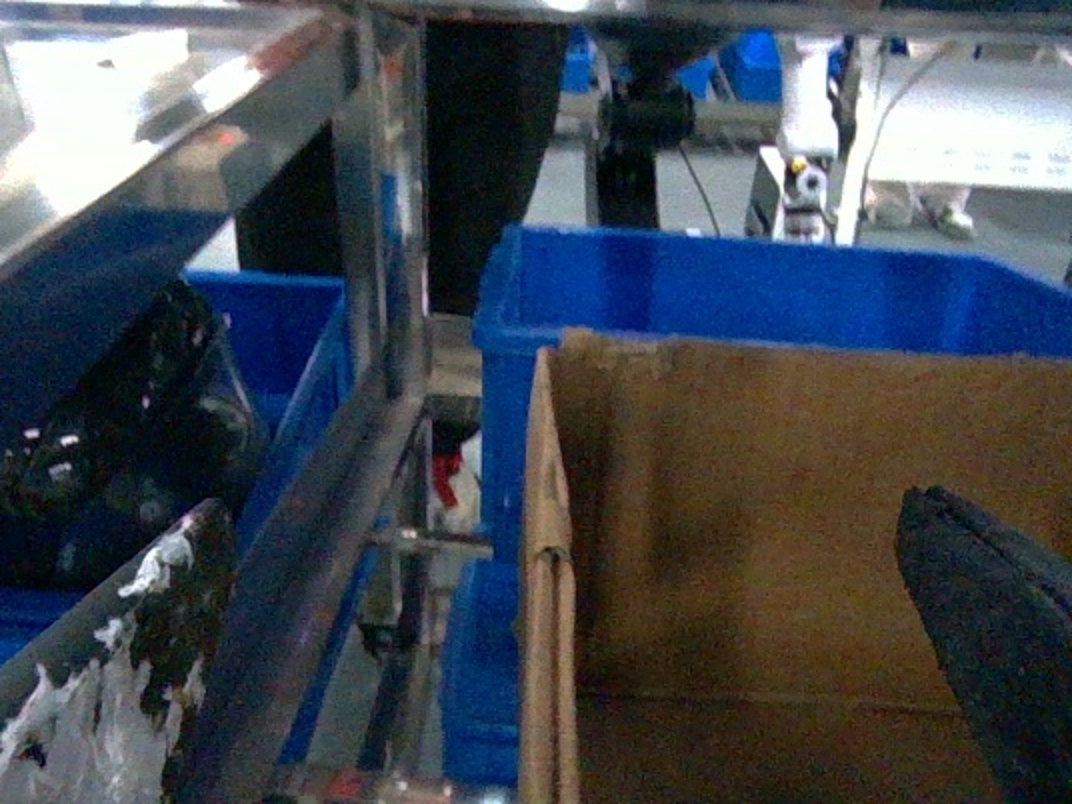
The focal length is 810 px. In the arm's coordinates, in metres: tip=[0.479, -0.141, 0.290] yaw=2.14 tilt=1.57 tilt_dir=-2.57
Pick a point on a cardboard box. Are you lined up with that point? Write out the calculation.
Cardboard box: pixel (725, 643)
Where the gripper would land if lowered straight down: below the image
Error right in the image ≈ 0.118 m
Error up in the image ≈ 0.208 m
Image right, in the arm's axes = (cos(yaw), sin(yaw)) = (cos(2.14), sin(2.14)) = (-0.539, 0.842)
Image up, in the arm's axes = (-sin(yaw), cos(yaw)) = (-0.842, -0.539)
Move = error right × image right + error up × image up = 0.118 × (-0.539, 0.842) + 0.208 × (-0.842, -0.539) = (-0.239, -0.013) m
New position = tip + move = (0.479, -0.141) + (-0.239, -0.013) = (0.240, -0.154) m
Length of the move = √((-0.239)² + (-0.013)²) = 0.239 m
Lined up (within 0.02 m)? 0.239 ≥ 0.02, so no
